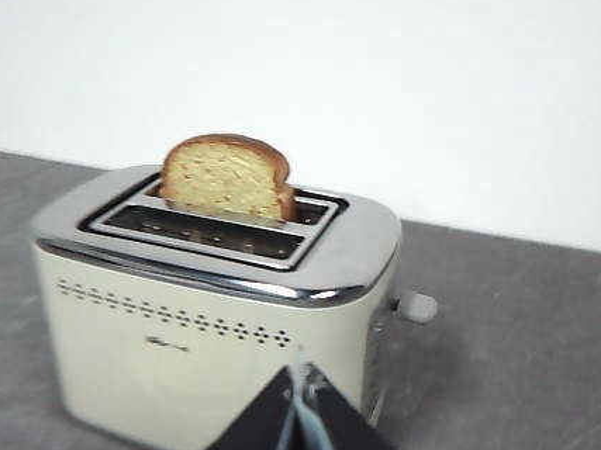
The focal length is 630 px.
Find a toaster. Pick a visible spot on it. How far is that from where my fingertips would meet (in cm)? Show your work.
Where the fingertips would meet: pixel (299, 382), depth ≈ 13.4 cm
Toaster: pixel (206, 319), depth ≈ 38.8 cm
Forward = object depth - fingertip depth = 38.8 - 13.4 = 25.4 cm
Right of the fingertips ≈ -5.7 cm
Down from the fingertips ≈ 1.1 cm
Total distance = √(forward² + right² + down²) = √(25.4² + (-5.7)² + 1.1²) = 26.1 cm
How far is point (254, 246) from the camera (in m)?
0.415
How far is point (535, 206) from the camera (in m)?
0.781
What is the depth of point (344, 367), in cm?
39.6
